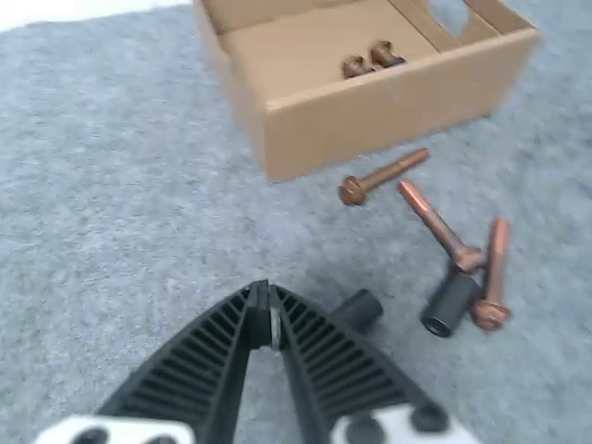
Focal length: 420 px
Q: What distance is there between the loose sleeve at (x=356, y=310) and the point at (x=224, y=360)? (Unit: cm)
A: Roughly 13 centimeters.
Q: Estimate the distance from the camera to the loose sleeve at (x=356, y=310). (Unit: cm)
A: Roughly 22 centimeters.
Q: Please report the distance between the lens and the point at (x=148, y=70). (Unit: cm)
A: Roughly 35 centimeters.
Q: Work out how far the point at (x=165, y=209) is from the camera's viewpoint. (Unit: cm)
A: Roughly 28 centimeters.
Q: I'd like to know the distance between the point at (x=266, y=233) and the point at (x=165, y=209). (Unit: cm)
A: Roughly 7 centimeters.
Q: Camera distance of the point at (x=371, y=185)? (Unit: cm)
A: Roughly 27 centimeters.
Q: How far off is the point at (x=37, y=148) from the point at (x=172, y=18)? (Unit: cm)
A: Roughly 18 centimeters.
Q: How far is the point at (x=266, y=233) from where the picture was taken? (Unit: cm)
A: Roughly 27 centimeters.
